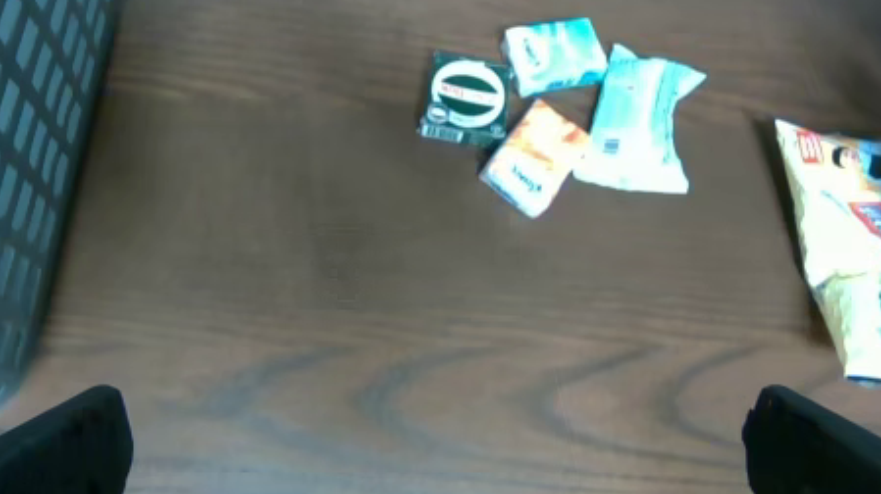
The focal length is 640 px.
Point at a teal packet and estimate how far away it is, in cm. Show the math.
Location: (556, 53)
Edges: (511, 63), (600, 47)
Size in pixels = √((600 - 511)² + (63 - 47)²) = 90 px
Physical size ≈ 7.3 cm
Distance from the camera = focal length × physical size / size in pixels = 640 × 7.3 / 90 = 51.9 cm
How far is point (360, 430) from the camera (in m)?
0.41
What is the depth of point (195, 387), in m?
0.41
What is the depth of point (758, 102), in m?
0.54
